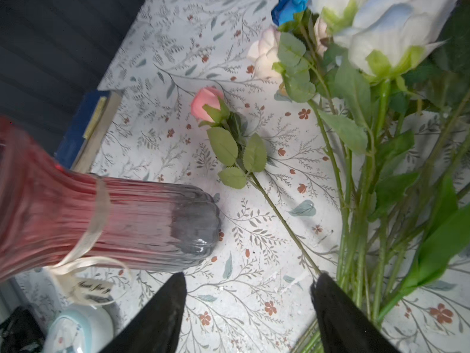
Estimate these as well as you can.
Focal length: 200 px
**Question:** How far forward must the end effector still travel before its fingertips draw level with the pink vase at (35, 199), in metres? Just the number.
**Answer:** 0.031

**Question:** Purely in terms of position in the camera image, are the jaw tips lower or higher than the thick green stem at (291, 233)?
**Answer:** Lower.

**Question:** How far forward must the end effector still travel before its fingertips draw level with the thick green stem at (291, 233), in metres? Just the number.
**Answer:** 0.123

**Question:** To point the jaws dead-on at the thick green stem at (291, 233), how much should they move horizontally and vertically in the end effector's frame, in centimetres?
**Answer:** right 5.2, down 8.7

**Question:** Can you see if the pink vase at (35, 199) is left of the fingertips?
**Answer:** Yes.

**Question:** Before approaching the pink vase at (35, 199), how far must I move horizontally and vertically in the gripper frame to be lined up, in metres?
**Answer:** left 0.118, up 0.024

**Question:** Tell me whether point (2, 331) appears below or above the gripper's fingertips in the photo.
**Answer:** Below.

